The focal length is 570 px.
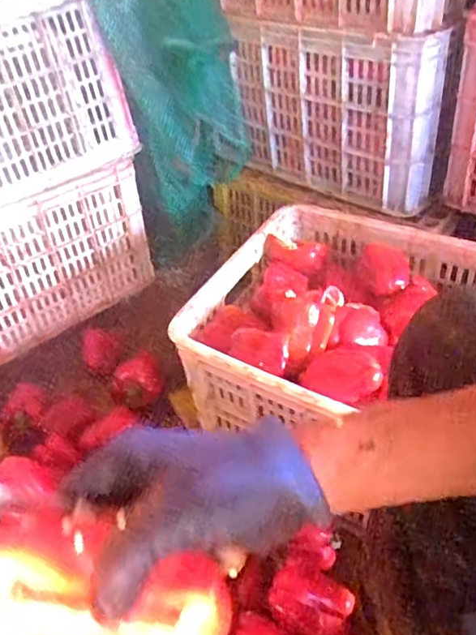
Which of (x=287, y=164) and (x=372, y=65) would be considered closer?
(x=372, y=65)

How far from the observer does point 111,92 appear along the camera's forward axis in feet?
3.349

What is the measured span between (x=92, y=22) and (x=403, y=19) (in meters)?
0.530

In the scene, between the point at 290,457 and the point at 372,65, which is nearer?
the point at 290,457

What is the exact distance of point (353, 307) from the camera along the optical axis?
2.549 ft

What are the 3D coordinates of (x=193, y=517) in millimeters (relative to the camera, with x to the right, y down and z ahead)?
(-21, 92, 265)

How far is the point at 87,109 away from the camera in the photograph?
1.008 m

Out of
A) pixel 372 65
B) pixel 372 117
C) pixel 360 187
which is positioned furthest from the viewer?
pixel 360 187

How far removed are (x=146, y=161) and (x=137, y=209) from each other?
0.102 meters

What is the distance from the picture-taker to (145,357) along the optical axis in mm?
1207

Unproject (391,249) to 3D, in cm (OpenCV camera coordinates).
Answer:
(24.2, -10.8, 89.3)

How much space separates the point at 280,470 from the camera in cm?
28.9

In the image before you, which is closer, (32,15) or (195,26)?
(32,15)

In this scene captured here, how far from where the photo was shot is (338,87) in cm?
91.3

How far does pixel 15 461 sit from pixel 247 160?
718 mm

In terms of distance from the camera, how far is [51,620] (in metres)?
0.271

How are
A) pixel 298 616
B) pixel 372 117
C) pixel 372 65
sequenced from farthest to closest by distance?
pixel 372 117 > pixel 372 65 > pixel 298 616

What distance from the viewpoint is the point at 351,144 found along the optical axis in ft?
3.090

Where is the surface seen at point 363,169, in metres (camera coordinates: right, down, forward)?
(0.216, -0.255, 0.964)

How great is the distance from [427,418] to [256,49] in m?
0.864

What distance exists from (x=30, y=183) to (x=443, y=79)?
0.706 m

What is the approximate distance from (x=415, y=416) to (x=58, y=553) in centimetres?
19.2

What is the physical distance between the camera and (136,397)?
3.348 ft
